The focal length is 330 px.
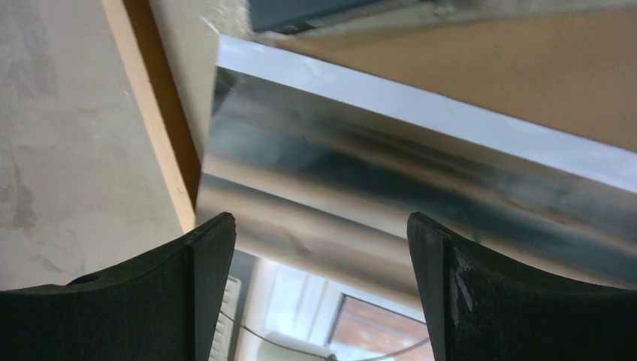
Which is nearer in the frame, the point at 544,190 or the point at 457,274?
the point at 457,274

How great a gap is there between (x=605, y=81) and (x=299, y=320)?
210 millimetres

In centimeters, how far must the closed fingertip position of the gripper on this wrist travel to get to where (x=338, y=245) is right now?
5.4

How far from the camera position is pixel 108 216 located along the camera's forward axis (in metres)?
0.262

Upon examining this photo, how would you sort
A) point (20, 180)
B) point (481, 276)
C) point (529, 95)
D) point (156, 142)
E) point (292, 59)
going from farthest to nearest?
point (20, 180), point (156, 142), point (292, 59), point (529, 95), point (481, 276)

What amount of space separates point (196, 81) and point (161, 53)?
0.091ft

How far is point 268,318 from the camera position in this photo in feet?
0.736

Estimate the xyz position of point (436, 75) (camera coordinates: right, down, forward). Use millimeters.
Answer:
(54, -53, 157)

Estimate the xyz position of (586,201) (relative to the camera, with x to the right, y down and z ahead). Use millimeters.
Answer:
(126, 8, 156)

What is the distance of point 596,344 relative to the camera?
51mm

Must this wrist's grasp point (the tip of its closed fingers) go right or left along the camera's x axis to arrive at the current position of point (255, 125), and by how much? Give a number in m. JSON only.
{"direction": "left", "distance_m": 0.038}

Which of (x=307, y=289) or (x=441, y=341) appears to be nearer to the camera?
(x=441, y=341)

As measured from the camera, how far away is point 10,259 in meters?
0.323

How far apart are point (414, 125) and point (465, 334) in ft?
0.347

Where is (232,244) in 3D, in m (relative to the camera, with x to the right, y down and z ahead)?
(-0.041, 0.026, 0.145)

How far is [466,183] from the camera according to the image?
16.9cm

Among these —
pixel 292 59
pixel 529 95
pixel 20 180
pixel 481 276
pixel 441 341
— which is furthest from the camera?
pixel 20 180

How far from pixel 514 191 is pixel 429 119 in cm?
5.6

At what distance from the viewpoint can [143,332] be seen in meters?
0.074

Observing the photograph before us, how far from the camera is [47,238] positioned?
0.969 ft

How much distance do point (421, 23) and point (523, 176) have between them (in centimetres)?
8.9

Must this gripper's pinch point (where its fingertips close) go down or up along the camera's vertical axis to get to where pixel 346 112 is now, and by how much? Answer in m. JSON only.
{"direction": "up", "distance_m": 0.054}

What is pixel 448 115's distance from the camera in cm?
16.1

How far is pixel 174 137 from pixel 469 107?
17.0cm

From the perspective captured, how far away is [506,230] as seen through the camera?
0.561ft

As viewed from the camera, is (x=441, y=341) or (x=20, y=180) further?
(x=20, y=180)

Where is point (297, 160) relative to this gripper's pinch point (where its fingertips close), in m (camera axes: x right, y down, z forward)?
(-0.014, -0.030, 0.038)
